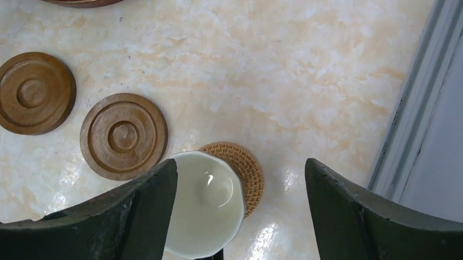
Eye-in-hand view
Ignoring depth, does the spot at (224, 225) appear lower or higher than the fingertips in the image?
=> lower
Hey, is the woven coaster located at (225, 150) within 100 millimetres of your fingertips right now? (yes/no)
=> no
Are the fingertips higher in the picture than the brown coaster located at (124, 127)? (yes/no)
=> no
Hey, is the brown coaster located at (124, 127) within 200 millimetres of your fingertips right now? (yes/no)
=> no
